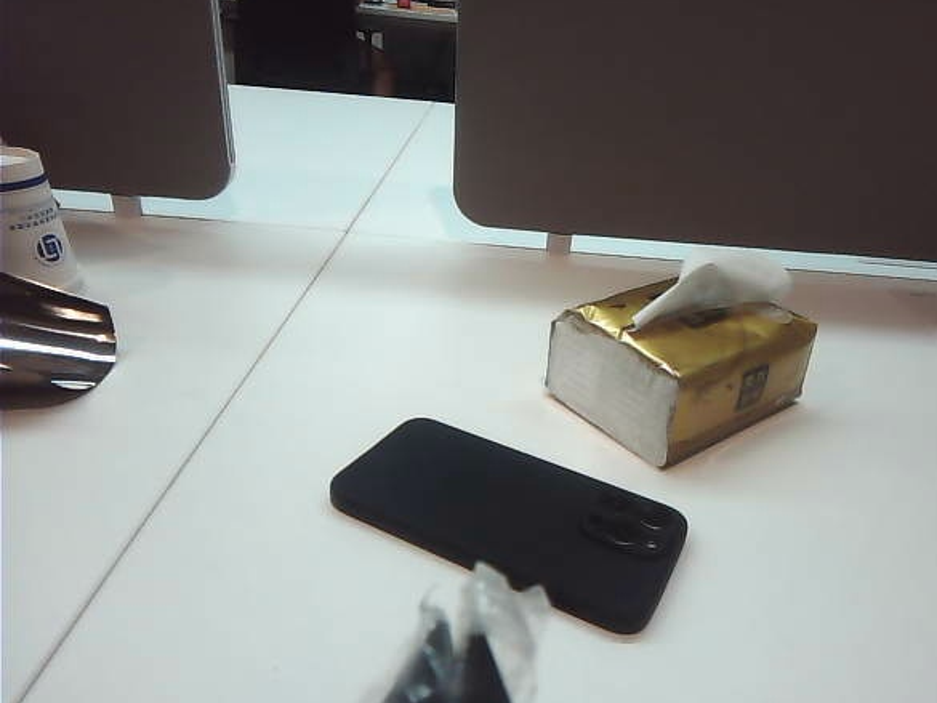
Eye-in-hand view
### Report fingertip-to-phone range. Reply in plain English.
About 243 mm from the phone.

